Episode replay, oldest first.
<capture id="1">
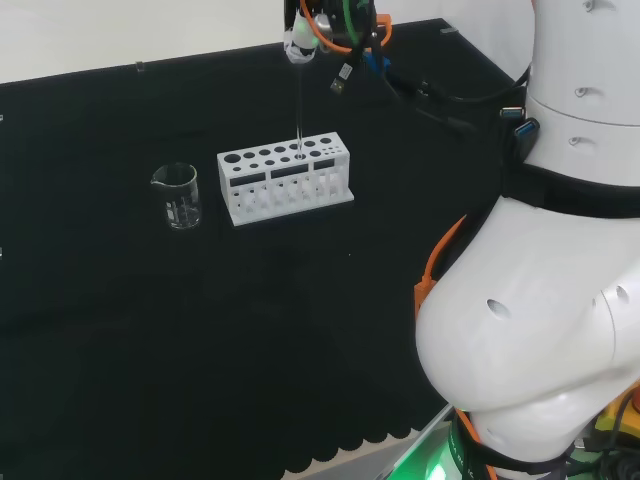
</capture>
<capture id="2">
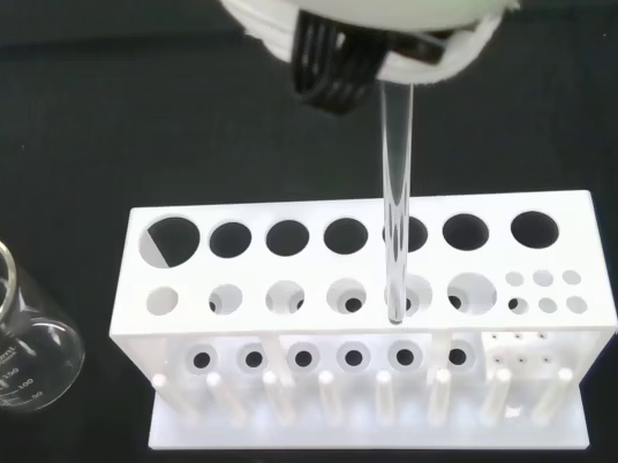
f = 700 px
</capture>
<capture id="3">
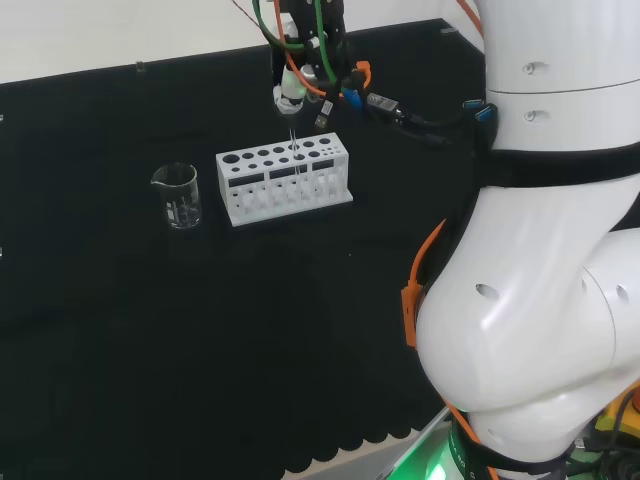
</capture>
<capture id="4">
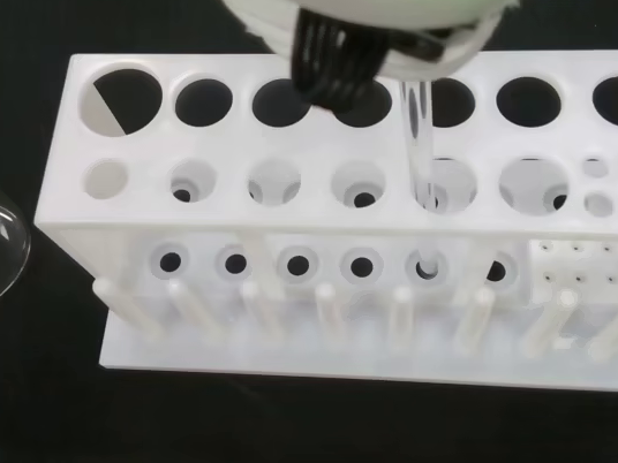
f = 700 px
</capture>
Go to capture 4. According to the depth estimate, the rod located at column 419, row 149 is 23.8 cm from the camera.
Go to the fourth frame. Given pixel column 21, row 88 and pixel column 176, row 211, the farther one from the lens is pixel column 21, row 88.
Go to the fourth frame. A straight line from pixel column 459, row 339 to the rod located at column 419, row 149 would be 8.5 cm long.
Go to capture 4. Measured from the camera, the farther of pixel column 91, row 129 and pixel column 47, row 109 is pixel column 47, row 109.
